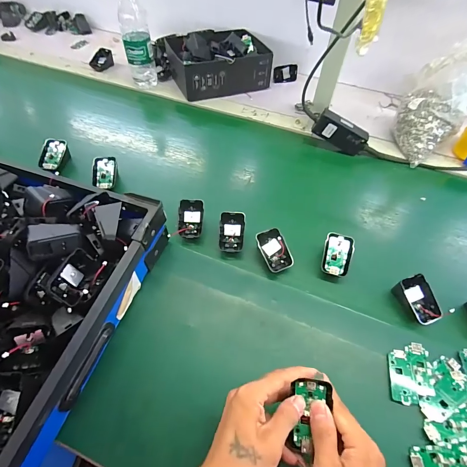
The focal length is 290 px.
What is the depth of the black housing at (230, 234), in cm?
49.8
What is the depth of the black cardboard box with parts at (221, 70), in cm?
79.0
